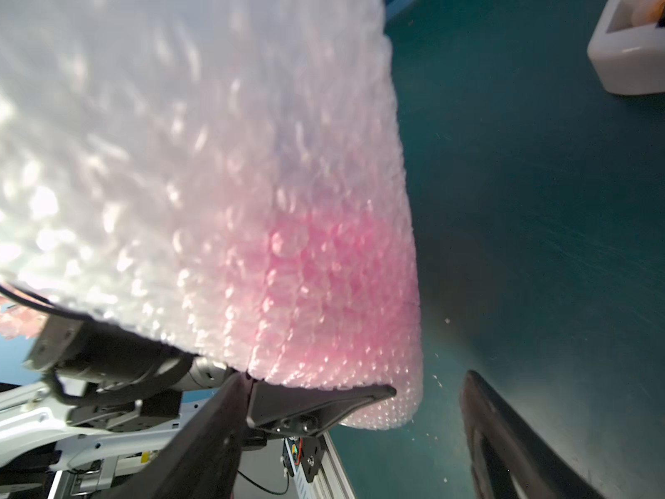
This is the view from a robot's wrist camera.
relative depth the point at (x=577, y=216) wrt the point at (x=648, y=384) (cm): 5
Euclidean distance the point at (x=456, y=434) to the point at (x=577, y=216) (cm): 22
the point at (x=554, y=60) depth (cm): 25
the point at (x=656, y=358) z distance from camera (cm): 17
viewer distance to the point at (x=495, y=242) (cm): 27
farther one between the point at (x=456, y=434) and the point at (x=645, y=398): point at (x=456, y=434)
est. distance the point at (x=648, y=384) to the point at (x=554, y=60) (cm): 26
